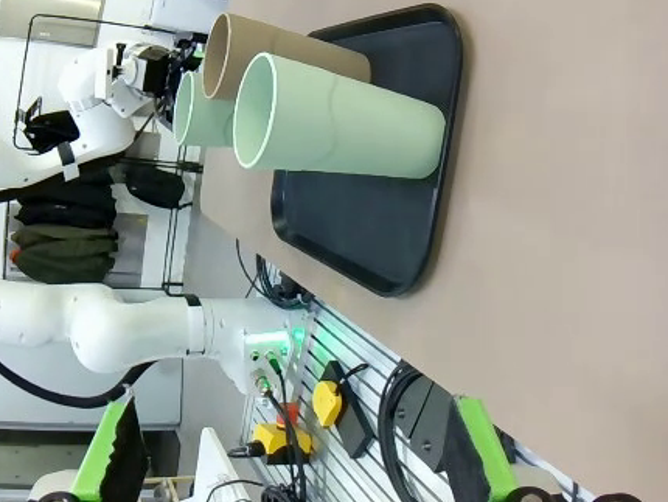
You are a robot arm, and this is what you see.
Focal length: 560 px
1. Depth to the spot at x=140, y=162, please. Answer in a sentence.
The spot at x=140, y=162 appears at a camera distance of 400.2 cm.
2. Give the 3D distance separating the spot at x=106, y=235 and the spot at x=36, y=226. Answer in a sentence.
The distance of the spot at x=106, y=235 from the spot at x=36, y=226 is about 52.0 cm.
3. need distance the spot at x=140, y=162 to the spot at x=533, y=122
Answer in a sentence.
In the real scene, the spot at x=140, y=162 and the spot at x=533, y=122 are separated by 399.4 cm, point to point.
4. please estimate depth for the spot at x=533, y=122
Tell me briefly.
The spot at x=533, y=122 sits 37.7 cm from the camera.
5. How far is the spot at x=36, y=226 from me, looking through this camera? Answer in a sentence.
Relative to the camera, the spot at x=36, y=226 sits at a depth of 360.8 cm.
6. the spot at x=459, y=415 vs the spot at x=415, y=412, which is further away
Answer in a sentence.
Given the spot at x=459, y=415 and the spot at x=415, y=412, the farther one from the lens is the spot at x=415, y=412.
